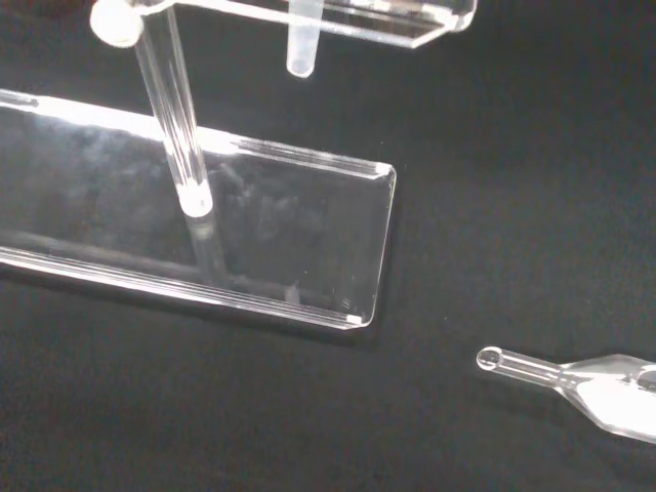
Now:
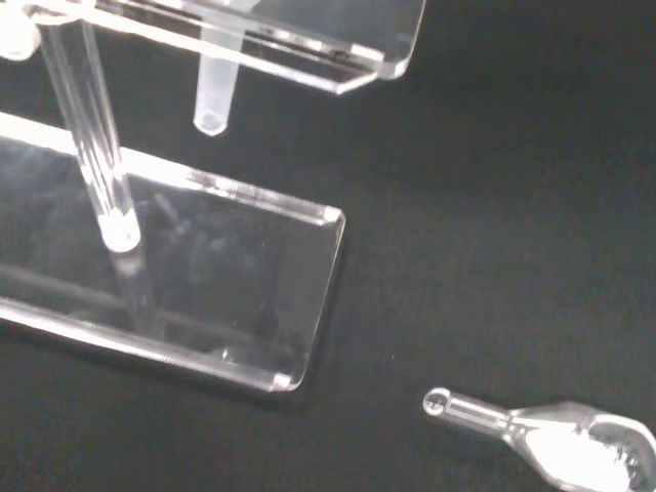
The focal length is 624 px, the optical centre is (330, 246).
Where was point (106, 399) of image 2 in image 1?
[197, 346]
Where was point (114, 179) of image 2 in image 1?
[191, 151]
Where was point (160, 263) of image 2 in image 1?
[231, 226]
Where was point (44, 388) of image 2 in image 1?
[144, 340]
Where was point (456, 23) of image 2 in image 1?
out of view
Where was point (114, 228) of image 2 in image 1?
[190, 196]
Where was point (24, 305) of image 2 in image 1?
[117, 269]
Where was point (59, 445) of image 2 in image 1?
[162, 387]
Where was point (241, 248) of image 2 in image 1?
[302, 207]
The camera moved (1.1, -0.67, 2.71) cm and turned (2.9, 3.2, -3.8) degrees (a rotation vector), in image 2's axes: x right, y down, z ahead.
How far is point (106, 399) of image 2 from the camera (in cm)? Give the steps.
Same point in image 1: (197, 346)
Lens distortion: small
With the camera's turn undone = (197, 346) rotated by (-2.9, -3.2, 3.8) degrees = (151, 370)
Shift in x = 151 - 106 = 45 px
Pixels from centre = 151 - 330 = -179 px
Depth = (focal length * move right - pixels from centre * move ahead) / shift = (624 * 1.1 - (-179) * 2.71) / 45 = (686.4 - (-485.09)) / 45 = 1171.49 / 45 = 26.0 cm
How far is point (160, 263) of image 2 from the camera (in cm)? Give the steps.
Same point in image 1: (231, 226)
Lens distortion: small
With the camera's turn undone = (231, 226) rotated by (-2.9, -3.2, 3.8) degrees = (196, 250)
Shift in x = 196 - 160 = 36 px
Pixels from centre = 196 - 330 = -134 px
Depth = (focal length * move right - pixels from centre * move ahead) / shift = (624 * 1.1 - (-134) * 2.71) / 36 = (686.4 - (-363.14)) / 36 = 1049.54 / 36 = 29.2 cm
